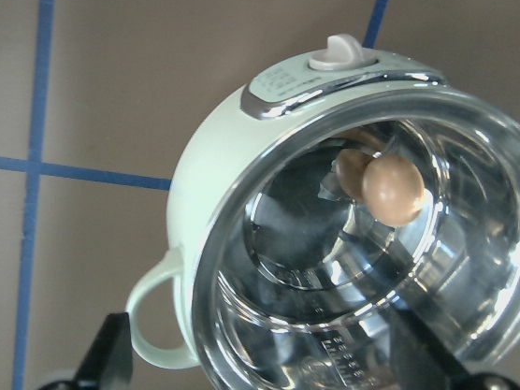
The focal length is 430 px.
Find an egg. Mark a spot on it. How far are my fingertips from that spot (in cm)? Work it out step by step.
Where the fingertips would meet: at (256, 322), depth: about 16.0 cm
Egg: at (392, 180), depth: about 29.5 cm
Ahead = object depth - fingertip depth = 29.5 - 16.0 = 13.5 cm
Right of the fingertips: about 10.2 cm
Down from the fingertips: about -4.8 cm
Straight-line distance = sqrt(ahead^2 + right^2 + down^2) = sqrt(13.5^2 + 10.2^2 + (-4.8)^2) = 17.6 cm
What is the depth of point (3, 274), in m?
0.354
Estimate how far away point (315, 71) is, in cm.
22.6
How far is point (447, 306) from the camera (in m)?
0.314
